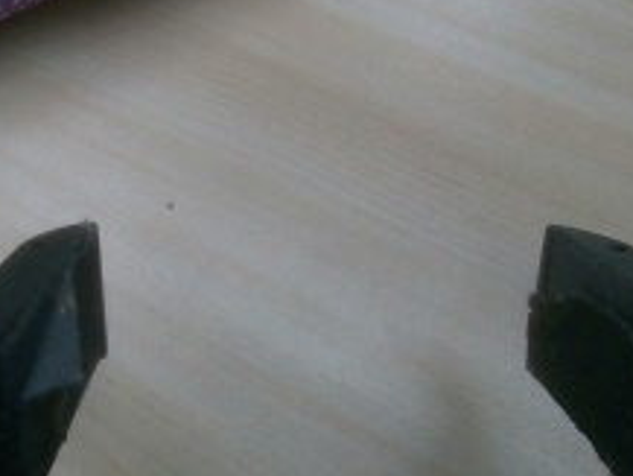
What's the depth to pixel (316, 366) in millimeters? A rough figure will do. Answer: about 126 mm
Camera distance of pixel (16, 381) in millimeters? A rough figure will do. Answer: about 63 mm
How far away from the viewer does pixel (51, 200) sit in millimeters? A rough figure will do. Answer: about 137 mm
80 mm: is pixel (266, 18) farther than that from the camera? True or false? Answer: true
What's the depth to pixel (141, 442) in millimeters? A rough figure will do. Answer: about 117 mm
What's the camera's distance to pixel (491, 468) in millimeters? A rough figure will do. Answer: about 121 mm
